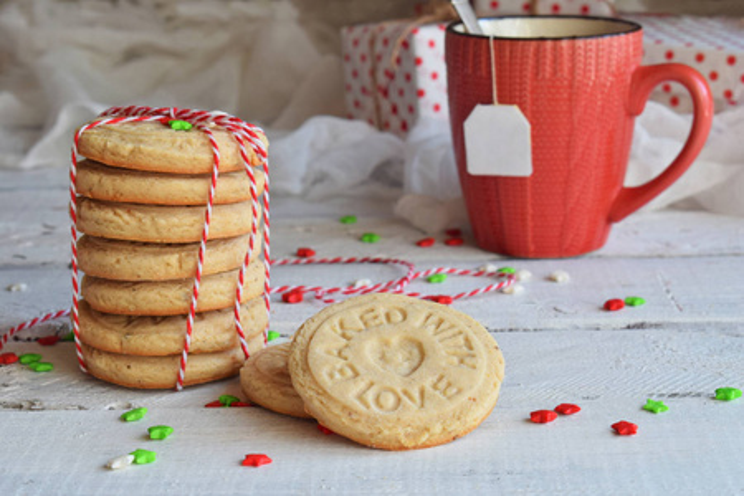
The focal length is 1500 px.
[INFO] farther of the red ceramic mug near [566, 126] and the stack of cookie near [162, 253]: red ceramic mug
[INFO] required jaw opening for the stack of cookie near [162, 253] (inches): 2.5
[INFO] the mug handle near [690, 146] span (inches): 2.8
[INFO] the embossed cookie near [395, 371] width across (inches): 2.9
[INFO] the red ceramic mug near [566, 126] grip opening (inches): 4.1
[INFO] the stack of cookie near [162, 253] length estimate (inches): 3.7
[INFO] the mug handle near [690, 146] grasp width (inches): 1.4
